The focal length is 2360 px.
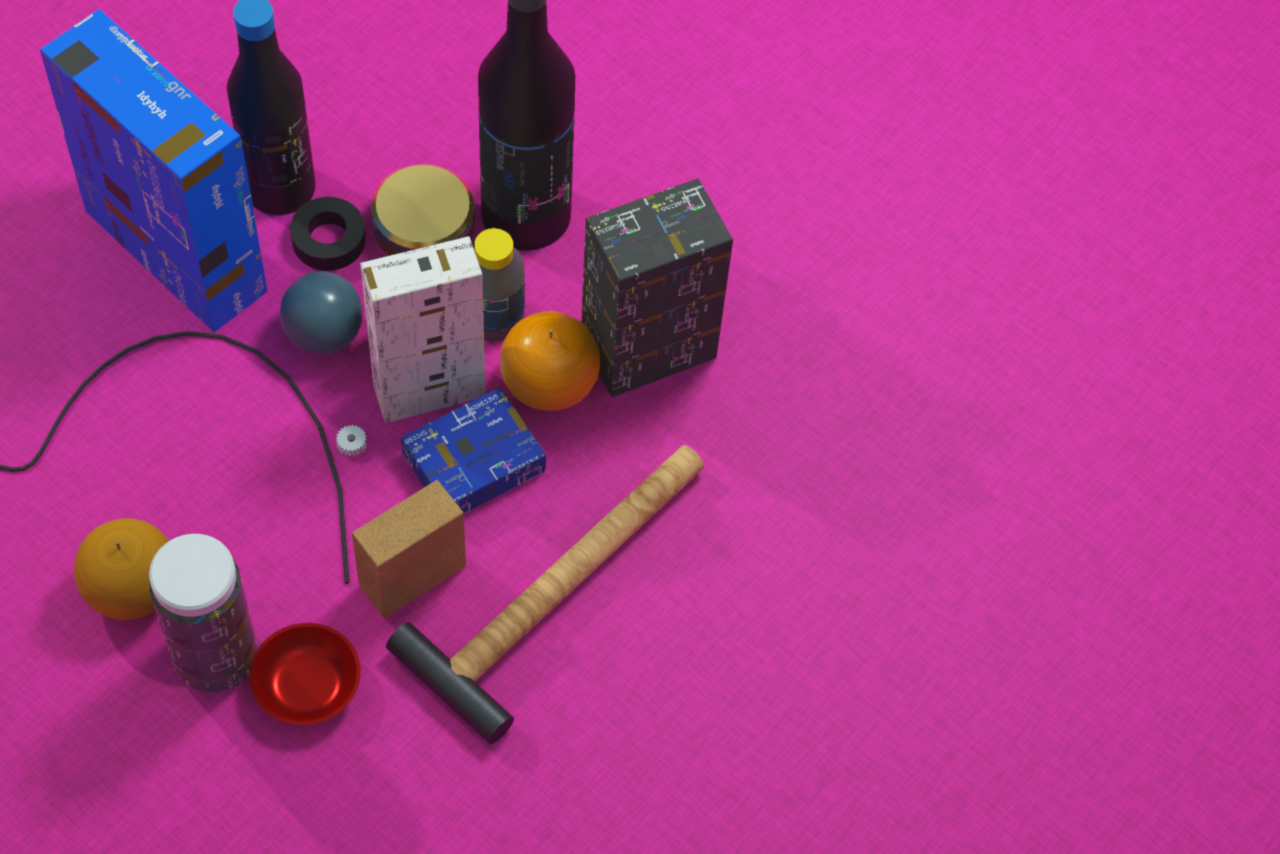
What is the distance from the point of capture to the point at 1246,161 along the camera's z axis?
2.056 meters

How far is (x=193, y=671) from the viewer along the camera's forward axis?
5.698 ft

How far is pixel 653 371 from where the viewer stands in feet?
6.252

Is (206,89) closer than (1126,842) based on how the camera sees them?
No

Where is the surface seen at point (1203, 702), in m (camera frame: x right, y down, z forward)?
(0.430, 0.210, 1.806)

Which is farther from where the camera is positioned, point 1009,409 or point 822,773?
point 1009,409

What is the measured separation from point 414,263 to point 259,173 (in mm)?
250

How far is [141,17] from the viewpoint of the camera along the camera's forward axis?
2079 mm

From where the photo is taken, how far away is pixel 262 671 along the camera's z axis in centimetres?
177.1

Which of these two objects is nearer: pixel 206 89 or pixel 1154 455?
pixel 1154 455

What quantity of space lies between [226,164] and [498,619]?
0.398 meters

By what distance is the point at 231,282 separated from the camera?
1.892 m

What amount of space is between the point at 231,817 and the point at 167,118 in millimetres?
519

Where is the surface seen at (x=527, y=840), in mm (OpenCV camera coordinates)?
(-82, 302, 1729)

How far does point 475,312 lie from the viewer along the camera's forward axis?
1790 millimetres

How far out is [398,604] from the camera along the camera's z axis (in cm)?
180.6

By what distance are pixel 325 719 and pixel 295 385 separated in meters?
0.297

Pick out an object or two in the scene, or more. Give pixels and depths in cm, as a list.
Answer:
- box [425, 328]: 178.7 cm
